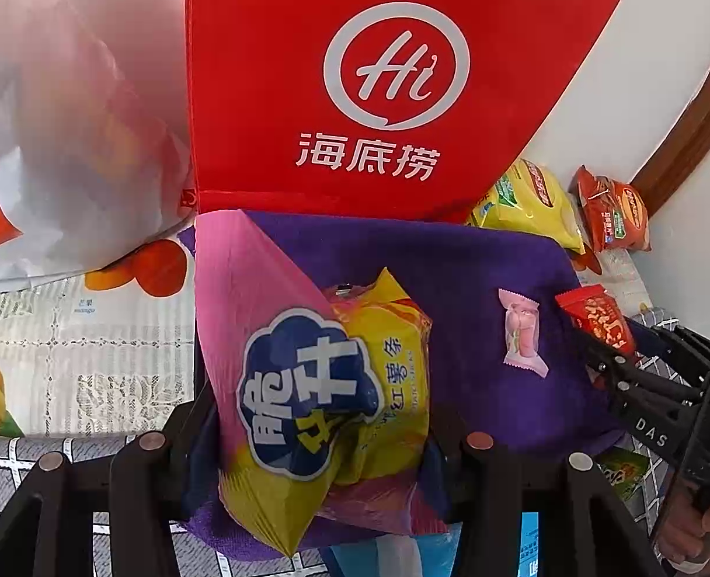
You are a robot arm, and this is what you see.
- point <350, 235> z distance from camera: 0.265 metres
- point <513, 127> z distance from camera: 0.210 metres
- point <373, 142> z distance from camera: 0.212 metres
- point <296, 118> z distance from camera: 0.186 metres
- point <65, 308> z distance from camera: 0.194 metres
